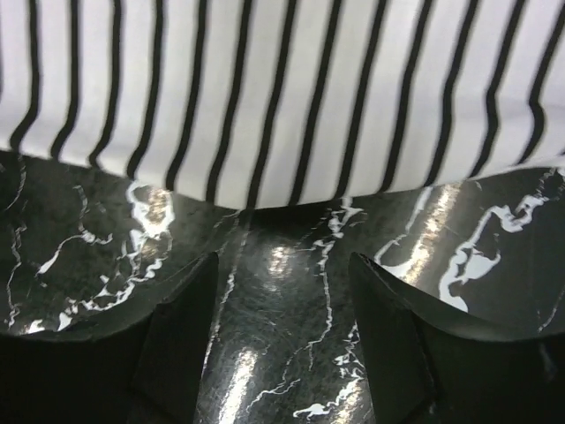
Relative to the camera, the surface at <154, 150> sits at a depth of 16.1 centimetres.
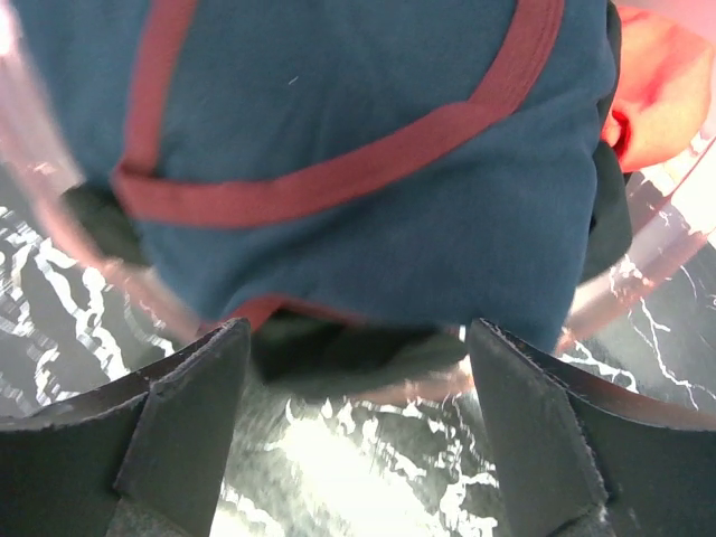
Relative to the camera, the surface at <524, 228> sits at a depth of 15.1 centimetres.
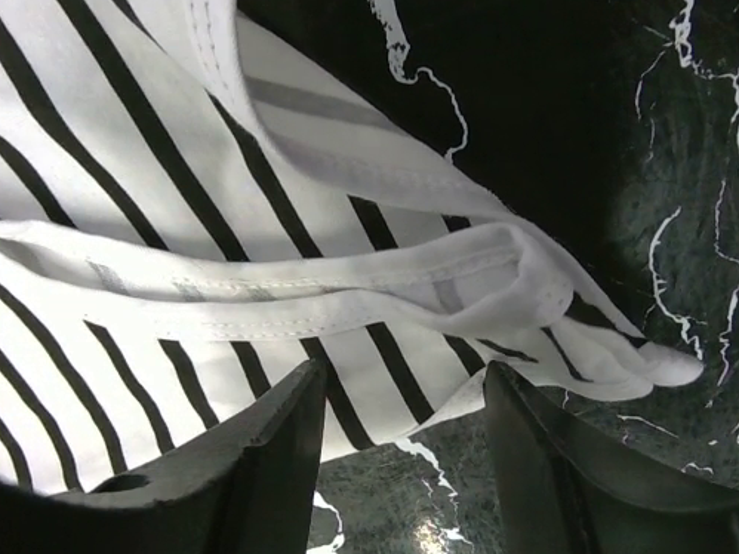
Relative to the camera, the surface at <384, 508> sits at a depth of 17.5 centimetres.
